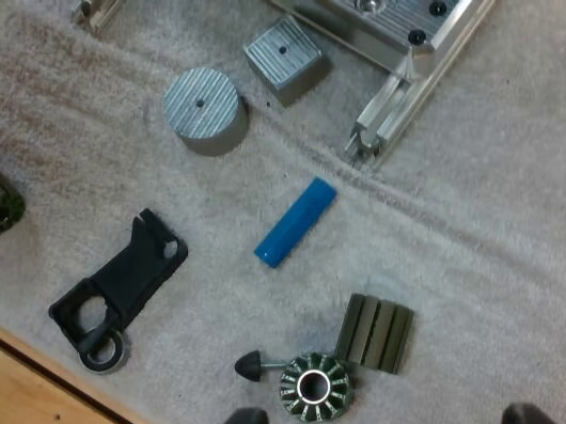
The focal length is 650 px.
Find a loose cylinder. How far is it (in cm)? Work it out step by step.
Position in the image: (296, 222)
Endpoints: (263, 262), (328, 184)
Apparent size = √((328 - 263)² + (262 - 184)²) = 102 px
Physical size ≈ 6.6 cm
Depth = focal length × physical size / apparent size = 650 × 6.6 / 102 = 42.1 cm
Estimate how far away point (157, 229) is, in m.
0.42
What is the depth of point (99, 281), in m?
0.42
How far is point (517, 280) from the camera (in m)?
0.41
